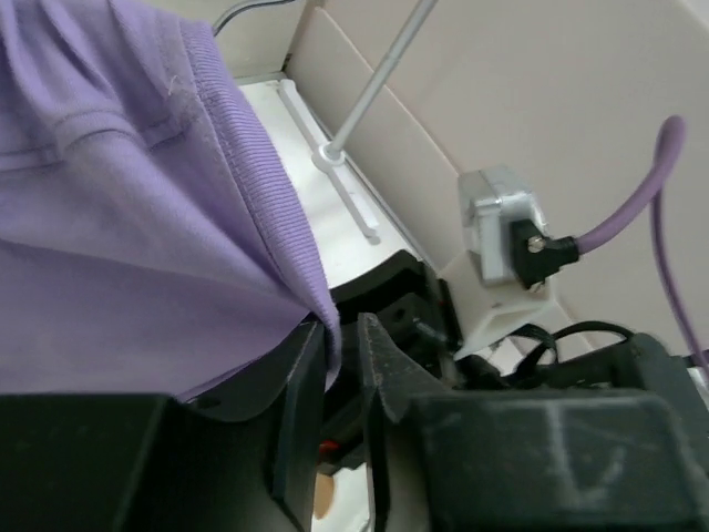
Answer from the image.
### How much farther away does the spot at (338, 195) sit than the spot at (94, 450) in cm? Digits only.
79.4

### How much farther away does the spot at (551, 129) sit than the spot at (301, 426) in cm? Digits only.
58.3

### How much farther away does the spot at (575, 51) sit than the spot at (641, 358) in cm? Digits only.
42.6

### Tell me the distance between the camera and the spot at (669, 327). Measure in cm. Digits only.
68.0

### Distance of the spot at (301, 426) relative to the spot at (669, 327) in cm? Digits only.
78.2

### Between the spot at (551, 129) and the spot at (94, 450), how far is it in cm? Digits only.
75.1

